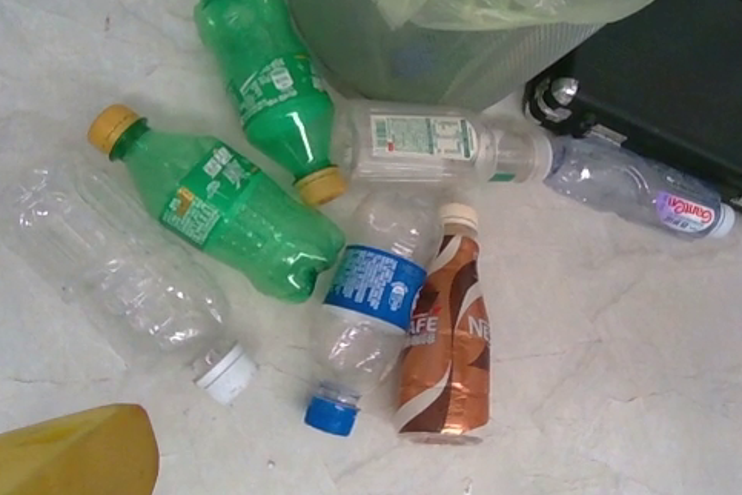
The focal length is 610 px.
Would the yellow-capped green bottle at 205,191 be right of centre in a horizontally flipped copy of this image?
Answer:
yes
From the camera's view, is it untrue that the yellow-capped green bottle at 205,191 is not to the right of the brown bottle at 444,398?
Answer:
no
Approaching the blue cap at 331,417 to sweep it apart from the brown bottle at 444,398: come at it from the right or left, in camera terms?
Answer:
right
